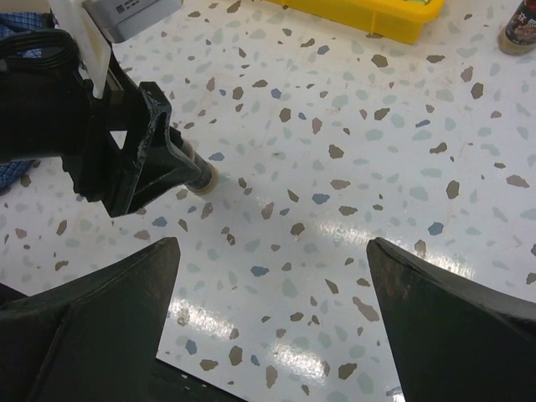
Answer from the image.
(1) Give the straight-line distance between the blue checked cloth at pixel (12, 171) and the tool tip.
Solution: I'd put it at 44.7 cm.
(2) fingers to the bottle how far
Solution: Looks like 37.5 cm.
